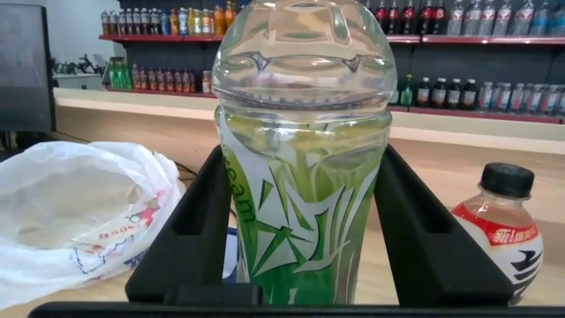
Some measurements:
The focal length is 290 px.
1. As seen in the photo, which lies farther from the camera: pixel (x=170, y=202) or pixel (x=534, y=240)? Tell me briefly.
Farther: pixel (x=170, y=202)
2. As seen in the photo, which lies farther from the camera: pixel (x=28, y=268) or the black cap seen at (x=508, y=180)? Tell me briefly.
Farther: pixel (x=28, y=268)
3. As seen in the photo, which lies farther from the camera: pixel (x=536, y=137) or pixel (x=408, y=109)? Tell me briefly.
Farther: pixel (x=408, y=109)
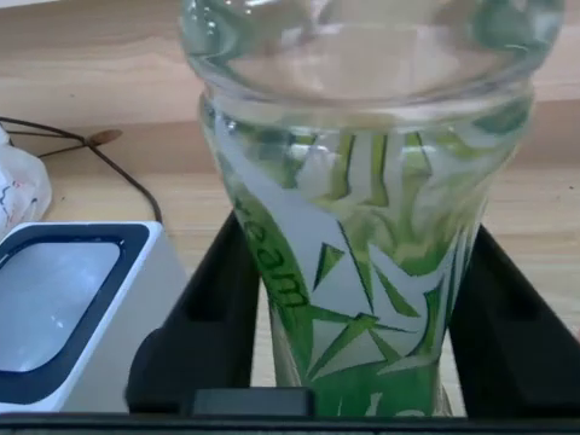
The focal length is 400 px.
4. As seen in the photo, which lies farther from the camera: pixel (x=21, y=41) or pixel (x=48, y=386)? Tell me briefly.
Farther: pixel (x=21, y=41)
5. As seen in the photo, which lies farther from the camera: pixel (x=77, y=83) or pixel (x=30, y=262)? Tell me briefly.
Farther: pixel (x=77, y=83)
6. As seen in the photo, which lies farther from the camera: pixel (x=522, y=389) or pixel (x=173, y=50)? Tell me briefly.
Farther: pixel (x=173, y=50)
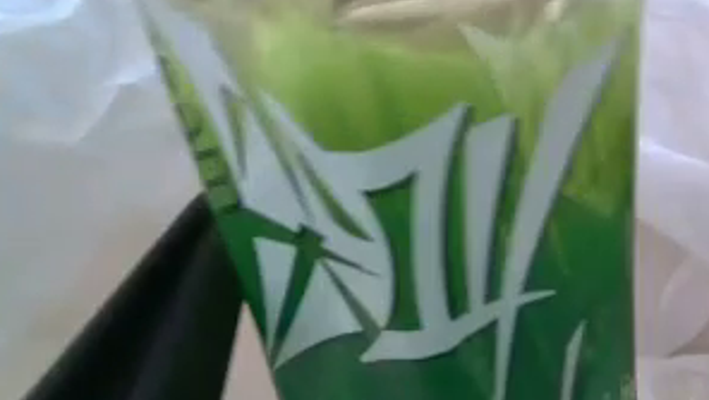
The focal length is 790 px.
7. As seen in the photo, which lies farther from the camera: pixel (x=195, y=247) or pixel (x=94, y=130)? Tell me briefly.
Farther: pixel (x=94, y=130)
